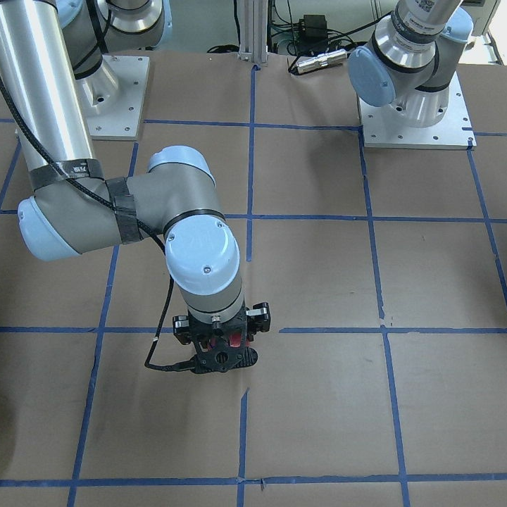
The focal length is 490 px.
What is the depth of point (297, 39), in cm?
225.1
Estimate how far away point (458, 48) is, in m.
0.95
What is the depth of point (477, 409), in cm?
80.2
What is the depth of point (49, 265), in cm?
90.0
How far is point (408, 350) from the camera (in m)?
0.85
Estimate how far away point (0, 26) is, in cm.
52.6
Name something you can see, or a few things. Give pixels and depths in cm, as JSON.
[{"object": "aluminium frame post", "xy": [253, 14], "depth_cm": 109.1}, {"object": "black power adapter", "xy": [312, 39], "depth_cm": 225.6}, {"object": "silver cylindrical connector", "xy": [329, 59], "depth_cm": 117.5}]
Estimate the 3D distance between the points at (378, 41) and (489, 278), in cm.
47.7
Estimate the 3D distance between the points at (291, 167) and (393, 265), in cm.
30.1
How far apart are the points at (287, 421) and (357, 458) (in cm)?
12.1
